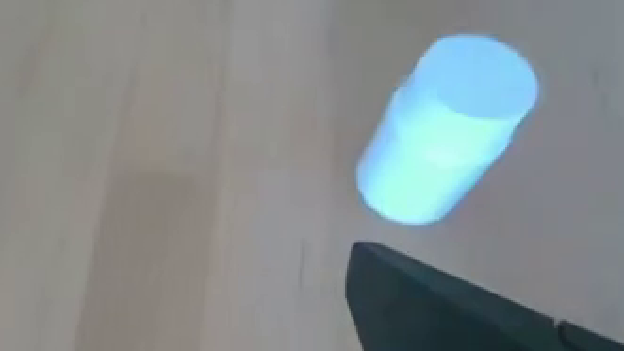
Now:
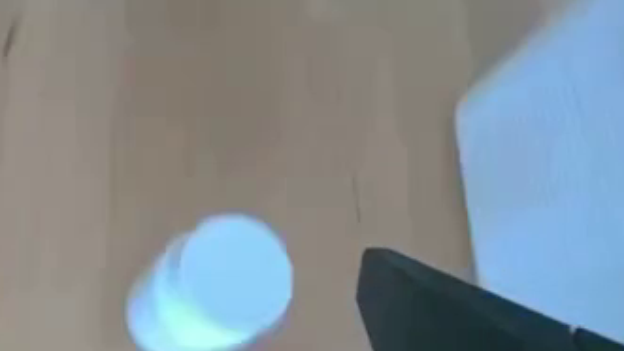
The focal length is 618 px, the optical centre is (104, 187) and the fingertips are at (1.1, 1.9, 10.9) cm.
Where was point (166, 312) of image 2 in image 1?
[408, 132]
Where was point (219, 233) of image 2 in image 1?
[454, 47]
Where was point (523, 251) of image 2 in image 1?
out of view
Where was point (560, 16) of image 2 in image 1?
out of view
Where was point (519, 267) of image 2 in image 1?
out of view
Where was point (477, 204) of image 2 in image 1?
out of view
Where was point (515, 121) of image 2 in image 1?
out of view
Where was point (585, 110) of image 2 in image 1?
out of view
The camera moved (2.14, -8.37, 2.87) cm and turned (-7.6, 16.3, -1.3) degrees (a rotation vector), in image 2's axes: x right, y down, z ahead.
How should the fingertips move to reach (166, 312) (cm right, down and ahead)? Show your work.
Same point in image 1: (408, 132)
Lens distortion: small
Without the rotation = (408, 132) rotated by (7.6, -16.3, 1.3) degrees = (217, 61)
Parallax in y = 61 - 312 = -251 px
Pixels from centre = 61 - 187 = -126 px
Depth = (focal length * move down - pixels from centre * move ahead) / parallax = (618 * (-8.37) - (-126) * 2.87) / (-251) = (-5172.66 - (-361.62)) / (-251) = -4811.04 / (-251) = 19.2 cm
Right of the camera = (x - centre x) * depth / focal length = (166 - 104) * 19.2 / 618 = 1.9 cm
Down from the camera = (y - centre y) * depth / focal length = (312 - 187) * 19.2 / 618 = 3.9 cm
Offset = (right, down, depth) - fingertips = (1.9, 3.9, 19.2) - (1.1, 1.9, 10.9) = (0.8, 2.0, 8.3) cm
Would closing now pinch that exact spot? no
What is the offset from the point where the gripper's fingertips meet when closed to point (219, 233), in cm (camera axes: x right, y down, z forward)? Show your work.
Same point in image 1: (454, 47)
Lens distortion: small
Without the rotation = (454, 47) rotated by (7.6, -16.3, 1.3) degrees = (261, -16)
Parallax in y = -16 - 233 = -249 px
Pixels from centre = -16 - 187 = -203 px
Depth = (focal length * move down - pixels from centre * move ahead) / parallax = (618 * (-8.37) - (-203) * 2.87) / (-249) = (-5172.66 - (-582.61)) / (-249) = -4590.05 / (-249) = 18.4 cm
Right of the camera = (x - centre x) * depth / focal length = (219 - 104) * 18.4 / 618 = 3.4 cm
Down from the camera = (y - centre y) * depth / focal length = (233 - 187) * 18.4 / 618 = 1.4 cm
Offset = (right, down, depth) - fingertips = (3.4, 1.4, 18.4) - (1.1, 1.9, 10.9) = (2.3, -0.5, 7.5) cm
Would closing now pinch that exact spot? no
